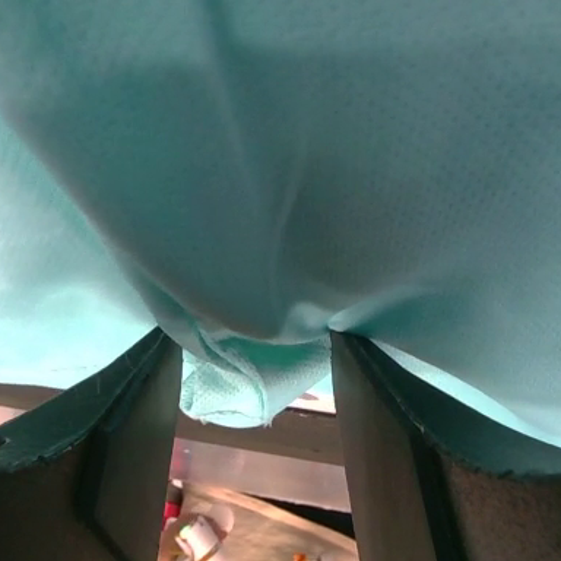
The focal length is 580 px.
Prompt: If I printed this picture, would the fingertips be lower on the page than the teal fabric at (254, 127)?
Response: yes

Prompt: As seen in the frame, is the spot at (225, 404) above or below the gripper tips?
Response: below

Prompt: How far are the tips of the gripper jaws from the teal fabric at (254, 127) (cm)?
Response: 6.9 centimeters

